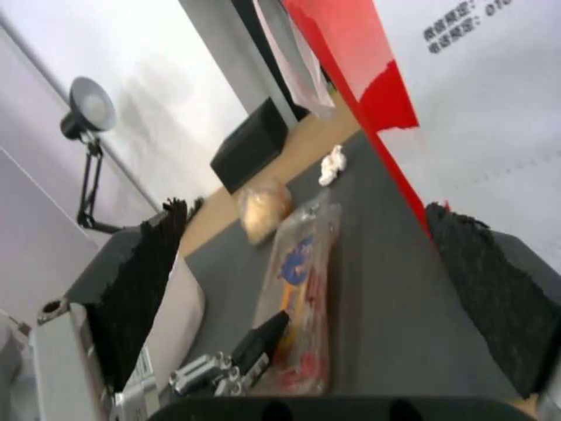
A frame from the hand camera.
Q1. Is the separation between the bag wall at (485,117) and the camera under 30 centimetres? Return a boolean.
A1. True

Q2. How far into the scene is the point at (312,224), counting from the camera (centimeters)? Say it as you would aloud.
A2. Thirty-eight centimetres.

Q3. Depth check: which is nearer the camera, the point at (305,264) or the point at (210,316)?
A3. The point at (305,264).

